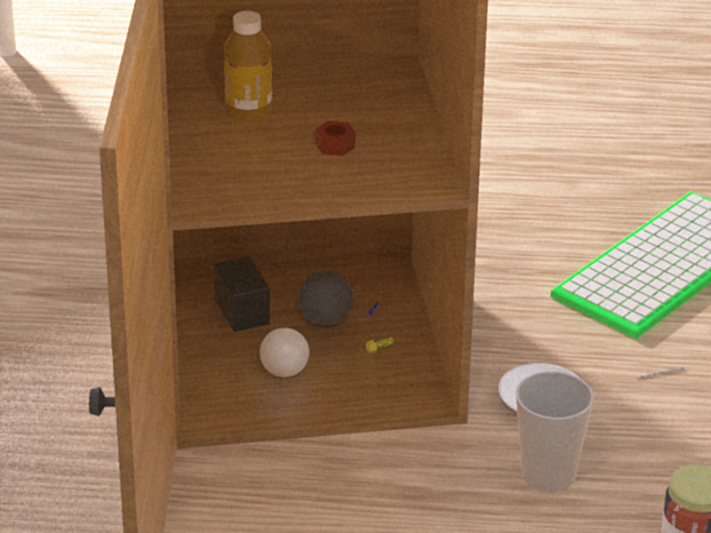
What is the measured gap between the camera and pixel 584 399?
2515mm

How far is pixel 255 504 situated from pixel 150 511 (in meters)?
0.203

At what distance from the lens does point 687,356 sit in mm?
2739

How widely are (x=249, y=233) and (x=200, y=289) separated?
9.1 centimetres

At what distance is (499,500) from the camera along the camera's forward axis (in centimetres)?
252.2

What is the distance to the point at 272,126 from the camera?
2.572 meters

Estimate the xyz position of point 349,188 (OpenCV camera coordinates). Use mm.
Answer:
(-6, -83, 2470)

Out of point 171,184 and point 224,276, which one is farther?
point 224,276

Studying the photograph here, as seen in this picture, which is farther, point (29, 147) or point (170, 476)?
point (29, 147)

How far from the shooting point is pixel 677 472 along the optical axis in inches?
94.82

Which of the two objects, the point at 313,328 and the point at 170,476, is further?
the point at 313,328

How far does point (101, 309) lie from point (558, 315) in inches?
21.88

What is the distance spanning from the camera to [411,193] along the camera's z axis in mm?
2464

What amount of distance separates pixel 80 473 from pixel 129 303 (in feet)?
1.630

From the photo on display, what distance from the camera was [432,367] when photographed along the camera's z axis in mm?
2700

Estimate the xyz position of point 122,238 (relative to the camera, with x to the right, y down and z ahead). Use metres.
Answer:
(-0.206, -0.025, 2.040)

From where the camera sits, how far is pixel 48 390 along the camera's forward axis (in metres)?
2.673
